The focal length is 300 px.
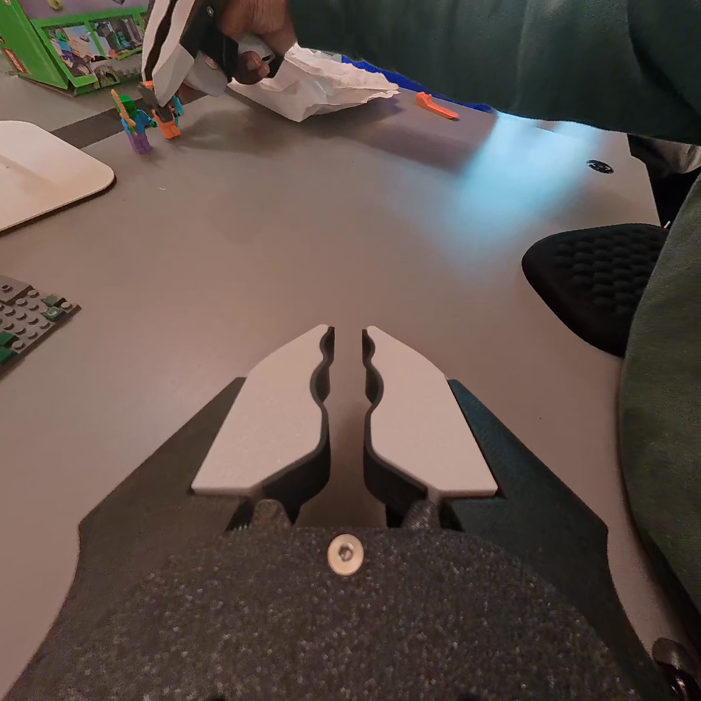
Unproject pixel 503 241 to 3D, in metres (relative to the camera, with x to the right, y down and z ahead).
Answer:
(0.146, -0.103, 0.281)

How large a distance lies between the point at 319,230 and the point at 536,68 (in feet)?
0.755

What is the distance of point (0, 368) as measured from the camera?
0.162 m

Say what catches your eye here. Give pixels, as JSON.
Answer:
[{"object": "black mesh chair armrest", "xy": [593, 280]}]

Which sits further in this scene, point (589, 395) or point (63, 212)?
point (63, 212)

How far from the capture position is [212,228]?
0.808 feet

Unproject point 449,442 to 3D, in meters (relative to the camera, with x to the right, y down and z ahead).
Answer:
(0.025, 0.023, 0.074)

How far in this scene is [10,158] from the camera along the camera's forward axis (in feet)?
0.856

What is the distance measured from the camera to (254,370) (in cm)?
9.7

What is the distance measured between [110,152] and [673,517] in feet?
1.636

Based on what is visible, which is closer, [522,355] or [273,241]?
[522,355]

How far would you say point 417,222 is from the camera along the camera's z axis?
0.927 feet

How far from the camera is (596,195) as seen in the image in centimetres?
34.9

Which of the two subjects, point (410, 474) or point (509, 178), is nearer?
point (410, 474)

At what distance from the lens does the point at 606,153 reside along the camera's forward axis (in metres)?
0.425

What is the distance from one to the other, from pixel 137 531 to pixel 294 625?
0.035 meters

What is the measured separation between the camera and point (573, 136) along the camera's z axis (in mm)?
446

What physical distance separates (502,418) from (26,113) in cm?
54.1
